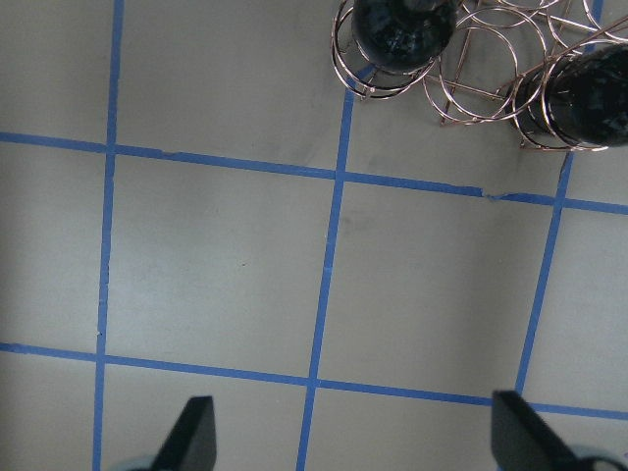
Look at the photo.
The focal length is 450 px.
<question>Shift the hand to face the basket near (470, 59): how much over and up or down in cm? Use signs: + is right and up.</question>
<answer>[14.4, 20.9]</answer>
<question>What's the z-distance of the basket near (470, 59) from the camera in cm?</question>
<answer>46.2</answer>
